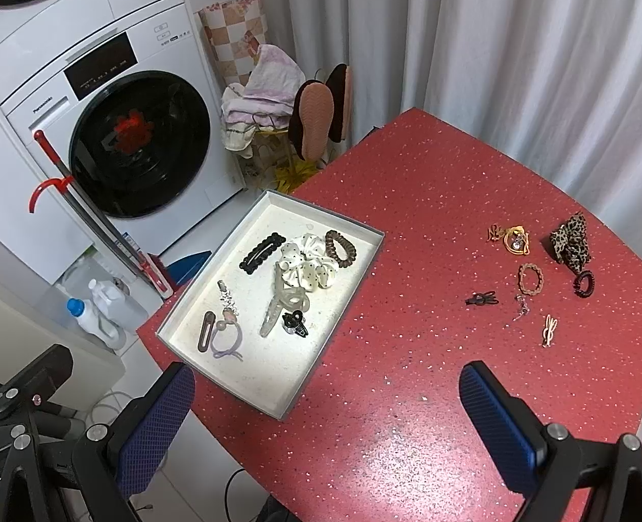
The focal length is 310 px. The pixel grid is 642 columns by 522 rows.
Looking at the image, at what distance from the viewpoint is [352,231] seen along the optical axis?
1.583ft

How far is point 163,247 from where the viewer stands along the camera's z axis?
1.152 m

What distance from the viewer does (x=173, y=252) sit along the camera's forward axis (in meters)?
1.192

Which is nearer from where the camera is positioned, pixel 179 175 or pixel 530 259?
pixel 530 259

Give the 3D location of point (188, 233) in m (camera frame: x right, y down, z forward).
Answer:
(-0.553, -0.120, 1.238)

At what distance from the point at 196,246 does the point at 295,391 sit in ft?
3.220

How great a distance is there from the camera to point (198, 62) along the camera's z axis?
2.581 ft

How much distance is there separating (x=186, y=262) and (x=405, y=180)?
906 mm

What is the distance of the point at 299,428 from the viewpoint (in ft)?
1.144

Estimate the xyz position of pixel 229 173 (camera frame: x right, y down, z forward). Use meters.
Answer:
(-0.365, -0.352, 1.196)

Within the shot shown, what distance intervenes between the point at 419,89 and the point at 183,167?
79.9 cm

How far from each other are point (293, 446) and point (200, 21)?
1160 mm

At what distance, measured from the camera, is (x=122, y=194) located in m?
0.867

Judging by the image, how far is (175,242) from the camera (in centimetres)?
120.9

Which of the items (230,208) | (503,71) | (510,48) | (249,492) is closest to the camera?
(510,48)

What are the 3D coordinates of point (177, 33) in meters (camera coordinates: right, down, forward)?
(-0.414, -0.664, 0.667)

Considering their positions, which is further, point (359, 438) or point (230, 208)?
point (230, 208)

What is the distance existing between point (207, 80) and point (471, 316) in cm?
99.1

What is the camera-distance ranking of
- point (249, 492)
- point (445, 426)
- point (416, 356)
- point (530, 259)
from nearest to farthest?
1. point (445, 426)
2. point (416, 356)
3. point (530, 259)
4. point (249, 492)

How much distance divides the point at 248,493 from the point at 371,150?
0.981 meters

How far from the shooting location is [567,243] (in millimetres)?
430

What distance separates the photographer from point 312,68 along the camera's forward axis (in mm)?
928

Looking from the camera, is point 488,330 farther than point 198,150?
No
